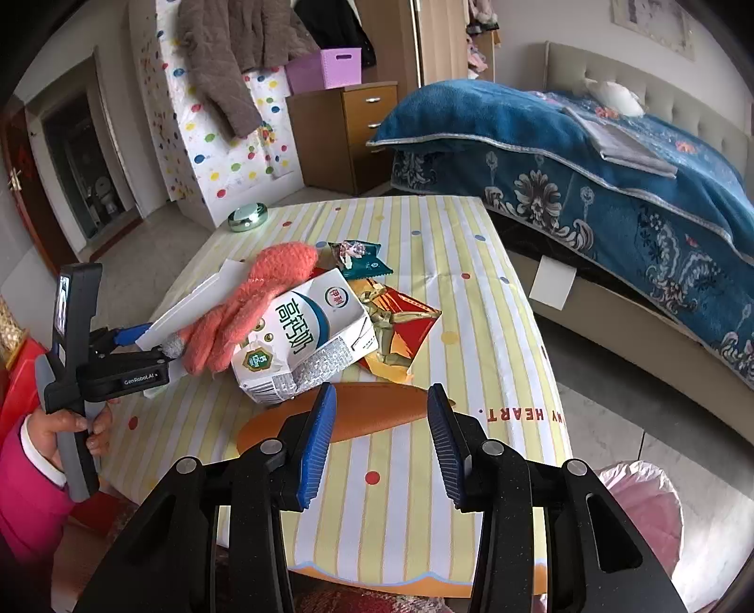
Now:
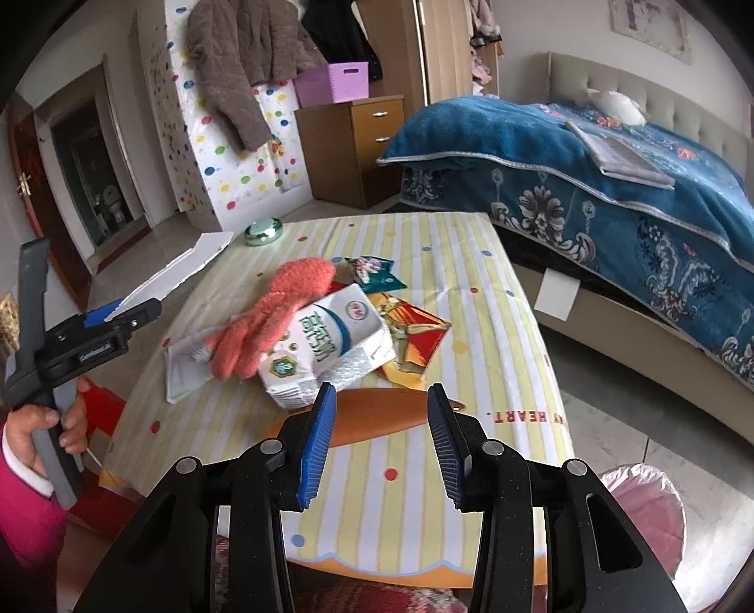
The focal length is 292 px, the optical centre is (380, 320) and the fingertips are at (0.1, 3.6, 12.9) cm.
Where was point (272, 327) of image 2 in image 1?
[245, 316]
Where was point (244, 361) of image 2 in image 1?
[216, 354]
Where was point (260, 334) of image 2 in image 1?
[231, 324]
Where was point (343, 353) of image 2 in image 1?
[321, 344]
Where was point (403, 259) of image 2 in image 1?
[391, 243]
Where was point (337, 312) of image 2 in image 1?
[315, 300]
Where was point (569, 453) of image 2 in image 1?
[567, 452]
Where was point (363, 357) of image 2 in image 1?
[342, 349]
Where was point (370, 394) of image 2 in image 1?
[353, 390]
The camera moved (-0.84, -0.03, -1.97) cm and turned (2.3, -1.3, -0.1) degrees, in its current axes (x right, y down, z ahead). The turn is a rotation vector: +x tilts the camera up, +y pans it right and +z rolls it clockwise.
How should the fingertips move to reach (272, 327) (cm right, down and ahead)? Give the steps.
Same point in image 1: (245, 316)
Lens distortion: too large to triangulate
Depth ≈ 20.9 cm
Right of the camera ≈ -8.1 cm
Down from the camera ≈ 0.5 cm
From the fingertips = (right, down, depth) - fingertips = (-8.1, 0.5, 20.9) - (0.1, 3.6, 12.9) = (-8.2, -3.1, 8.0) cm
Would closing now pinch that exact spot? no
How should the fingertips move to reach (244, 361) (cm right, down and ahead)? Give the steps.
Same point in image 1: (216, 354)
Lens distortion: too large to triangulate
Depth ≈ 20.2 cm
Right of the camera ≈ -10.3 cm
Down from the camera ≈ 3.1 cm
From the fingertips = (right, down, depth) - fingertips = (-10.3, 3.1, 20.2) - (0.1, 3.6, 12.9) = (-10.4, -0.5, 7.3) cm
Would closing now pinch that exact spot? no
